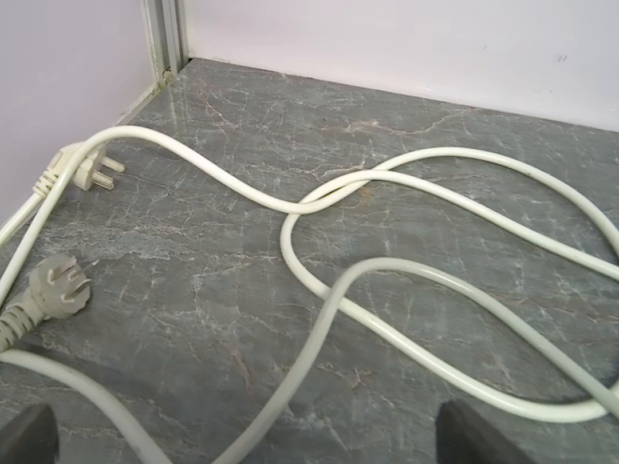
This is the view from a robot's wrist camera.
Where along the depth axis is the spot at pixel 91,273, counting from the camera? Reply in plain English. 226 millimeters or so.
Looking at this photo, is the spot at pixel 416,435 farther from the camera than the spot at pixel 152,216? no
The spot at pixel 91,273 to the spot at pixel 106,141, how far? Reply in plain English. About 83 millimeters apart.
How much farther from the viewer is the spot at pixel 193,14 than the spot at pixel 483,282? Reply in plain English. 159 millimeters farther.
